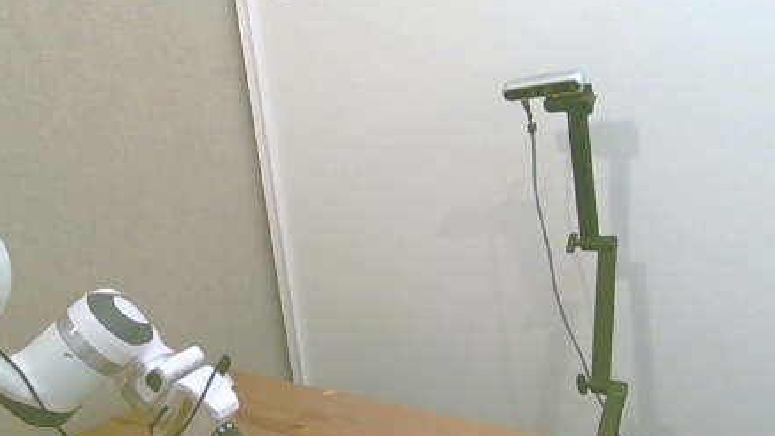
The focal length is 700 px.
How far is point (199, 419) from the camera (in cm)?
84.8
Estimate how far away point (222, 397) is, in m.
0.827
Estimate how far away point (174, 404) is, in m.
0.872
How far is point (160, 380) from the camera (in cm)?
84.7
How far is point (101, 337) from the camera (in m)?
0.806
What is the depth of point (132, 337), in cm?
82.7
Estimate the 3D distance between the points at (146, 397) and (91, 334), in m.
0.116
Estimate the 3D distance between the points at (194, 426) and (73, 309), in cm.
20.1
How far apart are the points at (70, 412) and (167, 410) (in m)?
0.115
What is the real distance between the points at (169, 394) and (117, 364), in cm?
7.2
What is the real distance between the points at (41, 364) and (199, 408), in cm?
18.7
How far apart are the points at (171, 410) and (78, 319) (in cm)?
16.4
